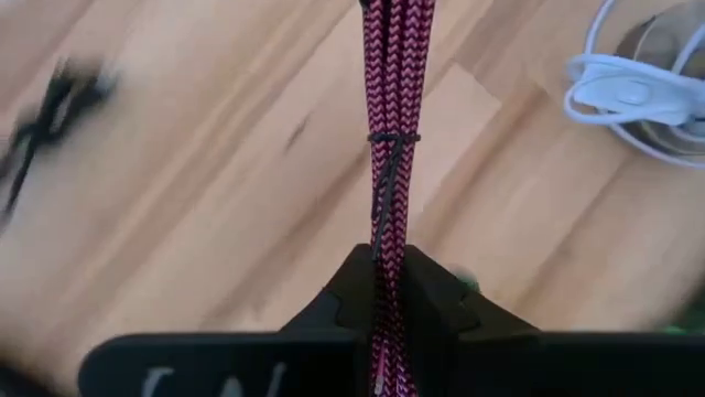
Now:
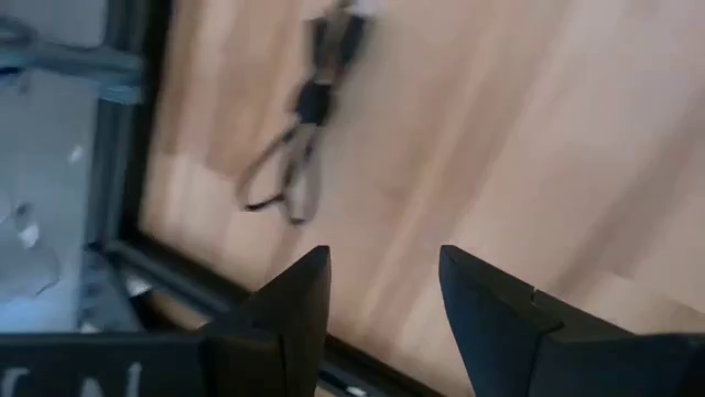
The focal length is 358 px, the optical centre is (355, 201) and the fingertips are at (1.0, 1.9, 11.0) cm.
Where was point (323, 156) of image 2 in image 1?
[37, 175]
